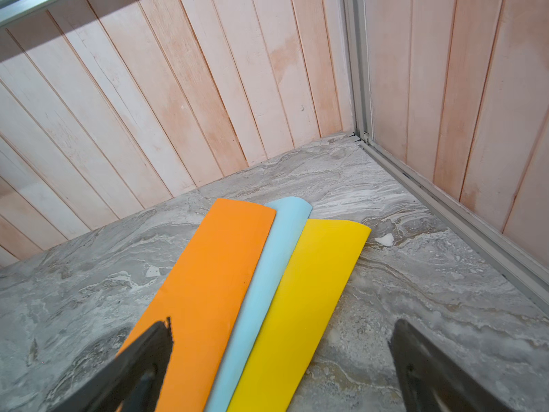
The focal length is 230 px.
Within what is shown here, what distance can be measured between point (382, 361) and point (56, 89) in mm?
675

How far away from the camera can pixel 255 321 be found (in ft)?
0.840

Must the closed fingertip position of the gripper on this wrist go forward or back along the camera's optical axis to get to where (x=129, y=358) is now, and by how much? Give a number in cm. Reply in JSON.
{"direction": "back", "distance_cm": 1.9}

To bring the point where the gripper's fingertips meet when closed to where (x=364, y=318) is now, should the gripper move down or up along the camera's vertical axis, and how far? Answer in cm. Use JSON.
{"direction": "down", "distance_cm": 5.8}

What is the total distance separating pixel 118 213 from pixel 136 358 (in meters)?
0.638

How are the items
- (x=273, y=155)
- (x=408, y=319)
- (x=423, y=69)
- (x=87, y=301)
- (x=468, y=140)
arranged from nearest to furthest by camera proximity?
1. (x=408, y=319)
2. (x=468, y=140)
3. (x=423, y=69)
4. (x=87, y=301)
5. (x=273, y=155)

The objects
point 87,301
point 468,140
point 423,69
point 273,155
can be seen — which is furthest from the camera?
point 273,155

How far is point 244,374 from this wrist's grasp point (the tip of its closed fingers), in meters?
0.169

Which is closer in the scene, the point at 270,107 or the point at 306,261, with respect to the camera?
the point at 306,261

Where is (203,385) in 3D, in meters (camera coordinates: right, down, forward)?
(-0.066, 0.158, 0.221)

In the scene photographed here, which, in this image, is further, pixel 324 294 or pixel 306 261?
pixel 306 261

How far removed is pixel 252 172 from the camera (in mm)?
556

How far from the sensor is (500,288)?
0.698ft

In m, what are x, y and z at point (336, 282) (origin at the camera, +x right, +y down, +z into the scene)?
(0.069, 0.079, 0.254)

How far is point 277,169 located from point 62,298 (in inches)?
18.70

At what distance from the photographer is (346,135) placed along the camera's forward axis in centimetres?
53.2

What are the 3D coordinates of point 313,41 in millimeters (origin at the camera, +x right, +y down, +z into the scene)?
(82, -320, 473)

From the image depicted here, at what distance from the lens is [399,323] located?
9.0 centimetres

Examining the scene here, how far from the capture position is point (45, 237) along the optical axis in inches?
24.05

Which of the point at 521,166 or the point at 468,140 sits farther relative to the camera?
the point at 468,140

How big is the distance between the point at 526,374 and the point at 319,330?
159 mm

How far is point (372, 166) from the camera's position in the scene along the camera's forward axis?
1.345 feet

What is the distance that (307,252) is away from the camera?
0.299 m

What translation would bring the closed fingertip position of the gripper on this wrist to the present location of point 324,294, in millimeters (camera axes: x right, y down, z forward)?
(50, 40, 154)

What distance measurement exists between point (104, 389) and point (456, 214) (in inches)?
16.13

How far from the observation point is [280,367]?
0.218 m

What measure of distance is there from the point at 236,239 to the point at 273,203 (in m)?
0.110
